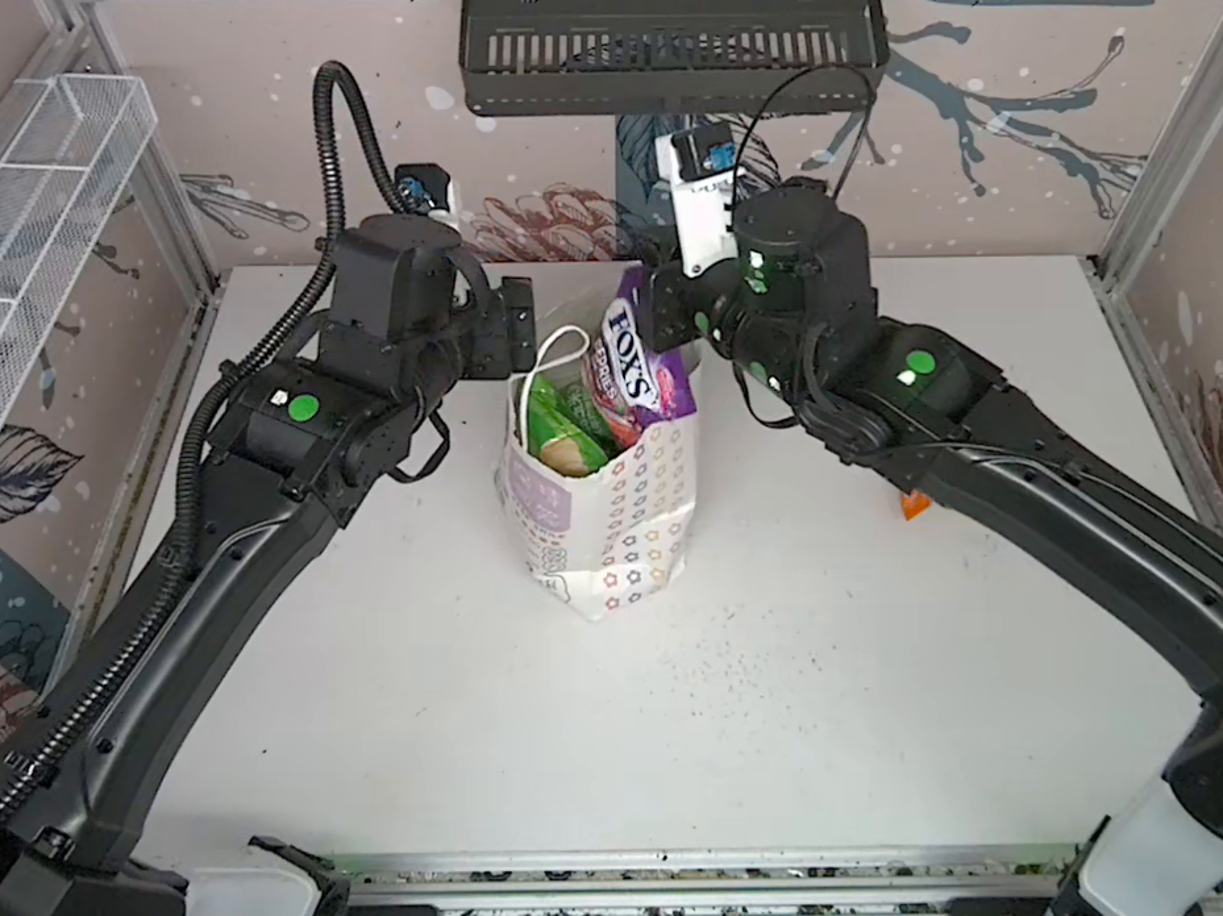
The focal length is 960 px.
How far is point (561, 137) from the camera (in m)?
1.12
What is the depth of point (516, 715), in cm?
88.3
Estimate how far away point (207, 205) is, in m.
1.19
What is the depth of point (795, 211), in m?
0.52
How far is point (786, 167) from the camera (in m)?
1.17
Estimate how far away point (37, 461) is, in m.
0.94
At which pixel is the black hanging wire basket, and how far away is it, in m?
(528, 51), 0.950 m
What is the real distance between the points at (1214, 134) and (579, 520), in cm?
84.4
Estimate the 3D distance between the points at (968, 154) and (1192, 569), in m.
0.79
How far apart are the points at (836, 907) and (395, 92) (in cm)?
90.9
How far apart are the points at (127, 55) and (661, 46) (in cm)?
57.5
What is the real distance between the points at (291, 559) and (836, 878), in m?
0.59
